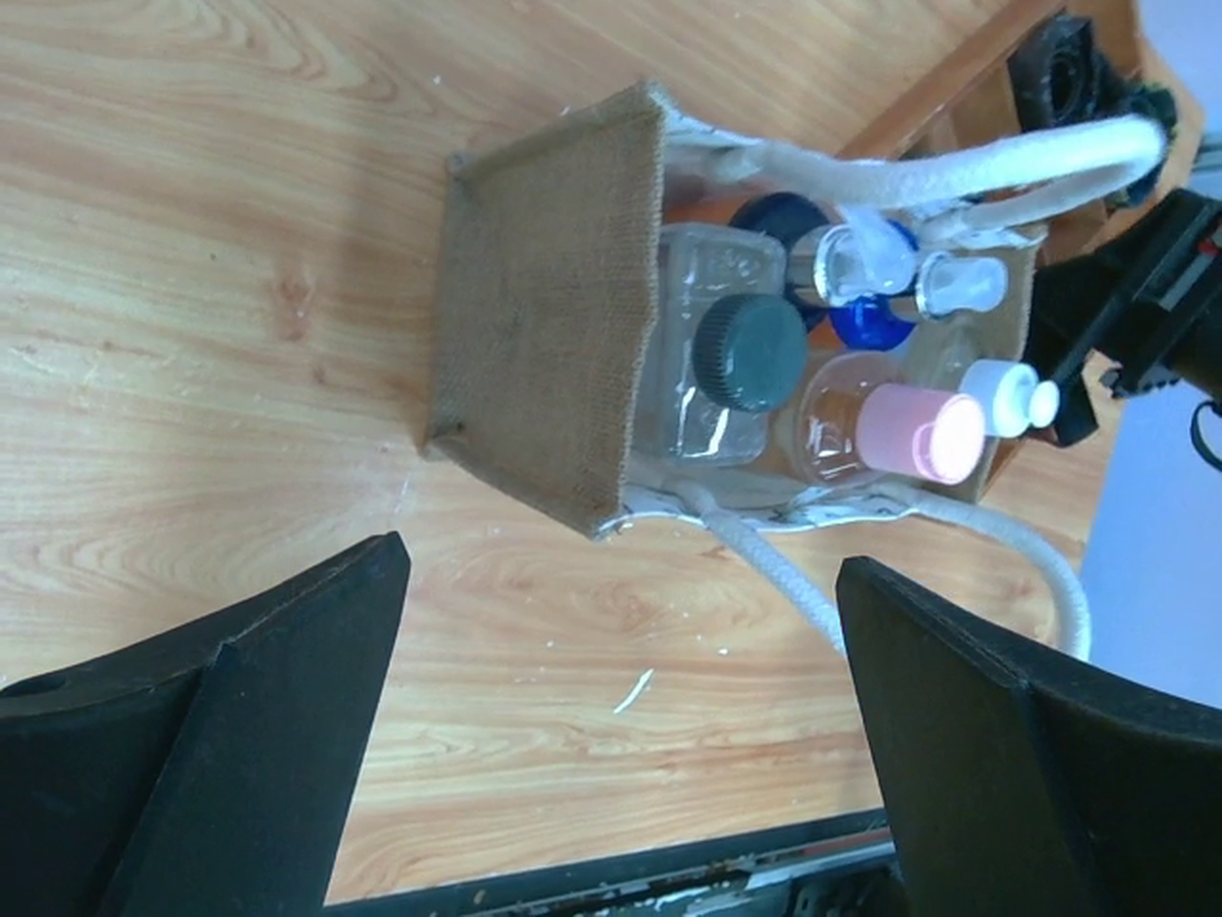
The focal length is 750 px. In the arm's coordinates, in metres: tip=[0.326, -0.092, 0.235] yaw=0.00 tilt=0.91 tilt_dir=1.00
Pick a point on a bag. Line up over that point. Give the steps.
Bag: pixel (554, 214)
Where the gripper would land: (343, 440)
Offset right in the image ≈ 0.051 m
Offset up in the image ≈ 0.088 m
Image right, in the arm's axes = (cos(yaw), sin(yaw)) = (cos(0.00), sin(0.00)) = (1.000, 0.000)
Image up, in the arm's axes = (-sin(yaw), cos(yaw)) = (0.000, 1.000)
Move = offset right × image right + offset up × image up = 0.051 × (1.000, 0.000) + 0.088 × (0.000, 1.000) = (0.051, 0.088) m
Goal = tip + move = (0.326, -0.092) + (0.051, 0.088) = (0.377, -0.004) m
Distance to move = √(0.051² + 0.088²) = 0.102 m
Already lined up (within 0.02 m)? 0.102 ≥ 0.02, so no
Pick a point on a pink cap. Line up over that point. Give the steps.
Pink cap: pixel (913, 430)
Where the gripper would land: (343, 440)
Offset right in the image ≈ 0.131 m
Offset up in the image ≈ 0.017 m
Image right, in the arm's axes = (cos(yaw), sin(yaw)) = (cos(0.00), sin(0.00)) = (1.000, 0.000)
Image up, in the arm's axes = (-sin(yaw), cos(yaw)) = (0.000, 1.000)
Move = offset right × image right + offset up × image up = 0.131 × (1.000, 0.000) + 0.017 × (0.000, 1.000) = (0.131, 0.017) m
Goal = tip + move = (0.326, -0.092) + (0.131, 0.017) = (0.457, -0.075) m
Distance to move = √(0.131² + 0.017²) = 0.132 m
Already lined up (within 0.02 m)? 0.132 ≥ 0.02, so no
